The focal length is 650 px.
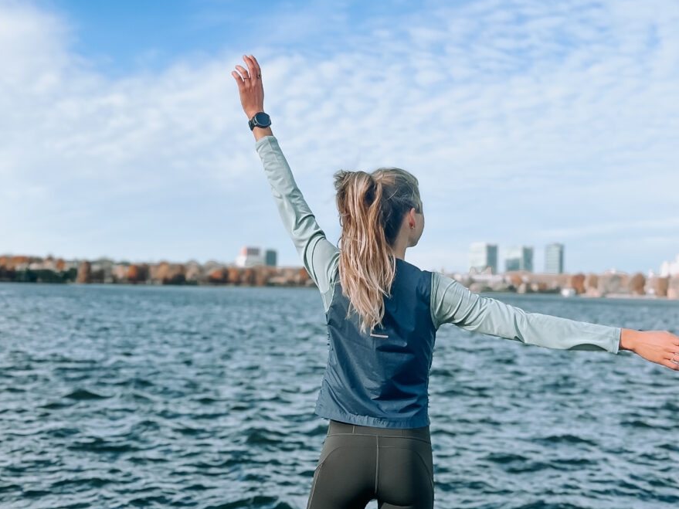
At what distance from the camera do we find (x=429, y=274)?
324 cm

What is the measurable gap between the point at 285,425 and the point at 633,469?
862 cm

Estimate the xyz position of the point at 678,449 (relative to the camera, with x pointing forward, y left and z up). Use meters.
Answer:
(15.84, -8.50, -4.90)

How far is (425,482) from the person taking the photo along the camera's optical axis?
10.8ft

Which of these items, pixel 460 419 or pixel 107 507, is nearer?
pixel 107 507

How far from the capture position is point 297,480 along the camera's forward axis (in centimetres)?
1246

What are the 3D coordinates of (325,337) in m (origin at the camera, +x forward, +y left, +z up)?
(51.50, 1.09, -6.64)

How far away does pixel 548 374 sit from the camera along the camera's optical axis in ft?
103

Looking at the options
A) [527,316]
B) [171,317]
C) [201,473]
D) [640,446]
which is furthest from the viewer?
[171,317]

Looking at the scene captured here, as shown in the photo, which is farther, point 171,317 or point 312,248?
point 171,317

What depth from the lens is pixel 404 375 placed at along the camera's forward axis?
3.21 meters

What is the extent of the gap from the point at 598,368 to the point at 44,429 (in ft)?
93.1

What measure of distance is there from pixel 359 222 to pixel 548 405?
20762 mm

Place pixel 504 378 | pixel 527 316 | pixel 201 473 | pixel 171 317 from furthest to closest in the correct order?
1. pixel 171 317
2. pixel 504 378
3. pixel 201 473
4. pixel 527 316

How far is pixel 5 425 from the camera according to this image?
16.8m

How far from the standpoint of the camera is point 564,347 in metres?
2.95

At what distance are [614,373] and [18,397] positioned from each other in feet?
89.5

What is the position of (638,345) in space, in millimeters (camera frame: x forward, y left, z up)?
(2970, -1401, -427)

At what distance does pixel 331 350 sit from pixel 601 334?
1331 millimetres

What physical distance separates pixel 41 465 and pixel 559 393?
1877 centimetres

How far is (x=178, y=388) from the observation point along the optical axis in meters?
23.6

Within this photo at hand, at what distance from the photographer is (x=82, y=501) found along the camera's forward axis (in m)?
10.9

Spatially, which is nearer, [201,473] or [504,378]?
[201,473]
